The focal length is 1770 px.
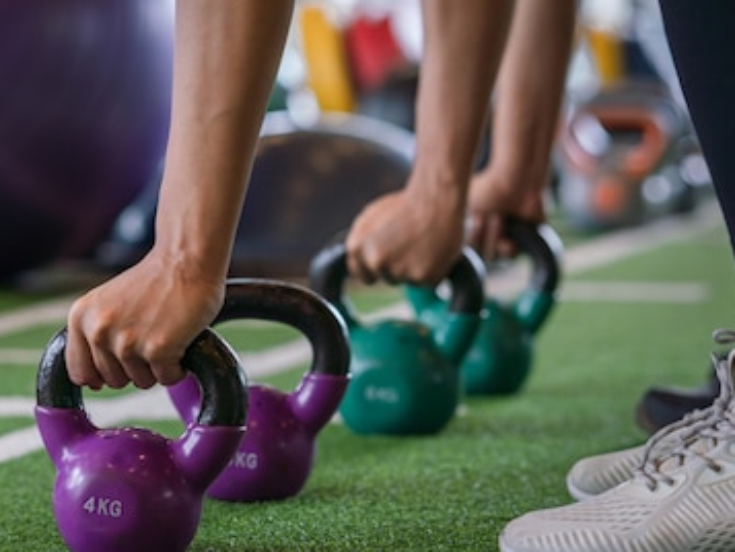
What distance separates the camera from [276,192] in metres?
5.28

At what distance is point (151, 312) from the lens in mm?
1827

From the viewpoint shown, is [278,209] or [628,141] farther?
[628,141]

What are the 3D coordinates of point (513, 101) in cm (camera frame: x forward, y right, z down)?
(315, 26, -31)

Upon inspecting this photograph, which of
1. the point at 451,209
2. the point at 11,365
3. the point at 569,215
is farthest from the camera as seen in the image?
the point at 569,215

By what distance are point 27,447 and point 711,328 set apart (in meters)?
1.91

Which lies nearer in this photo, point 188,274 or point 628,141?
point 188,274

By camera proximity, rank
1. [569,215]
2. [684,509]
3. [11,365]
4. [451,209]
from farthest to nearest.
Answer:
[569,215]
[11,365]
[451,209]
[684,509]

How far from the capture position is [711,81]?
1800mm

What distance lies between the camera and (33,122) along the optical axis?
184 inches

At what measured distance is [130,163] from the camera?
500 cm

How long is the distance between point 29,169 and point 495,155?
1.99 m

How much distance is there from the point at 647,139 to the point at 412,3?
334 inches

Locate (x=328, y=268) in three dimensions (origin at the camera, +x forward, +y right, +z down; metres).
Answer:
(2.78, -0.06, -0.01)

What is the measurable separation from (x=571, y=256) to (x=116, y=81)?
6.79 ft

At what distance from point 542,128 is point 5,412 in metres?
1.07

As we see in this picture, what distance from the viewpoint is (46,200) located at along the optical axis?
4.87 metres

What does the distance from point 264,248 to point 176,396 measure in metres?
3.00

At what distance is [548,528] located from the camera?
187 centimetres

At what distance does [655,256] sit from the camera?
6104 millimetres

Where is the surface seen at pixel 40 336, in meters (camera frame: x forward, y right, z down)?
(4.18, -0.78, 0.14)

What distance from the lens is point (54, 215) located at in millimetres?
4938

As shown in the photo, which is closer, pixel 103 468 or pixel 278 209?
pixel 103 468
